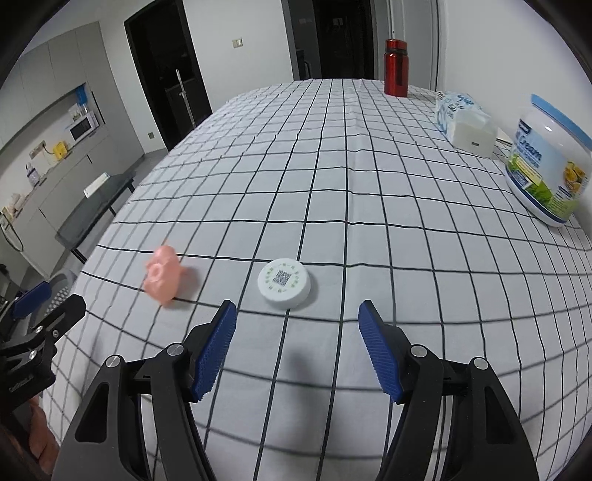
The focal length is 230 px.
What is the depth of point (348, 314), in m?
0.153
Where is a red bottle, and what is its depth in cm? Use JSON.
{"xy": [402, 87], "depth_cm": 47.2}
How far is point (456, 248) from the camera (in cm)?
17.4
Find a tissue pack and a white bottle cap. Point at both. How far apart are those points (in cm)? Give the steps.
Tissue pack: pixel (469, 129), depth ≈ 25.1 cm
White bottle cap: pixel (284, 281), depth ≈ 16.3 cm
Offset across the image ≈ 36.6 cm
Depth offset = 25.1 - 16.3 = 8.8 cm
Distance = √(offset across the image² + depth offset²) = √(36.6² + 8.8²) = 37.6 cm
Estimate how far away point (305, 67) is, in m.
2.375
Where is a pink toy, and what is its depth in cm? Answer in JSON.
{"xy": [161, 284], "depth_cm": 15.8}
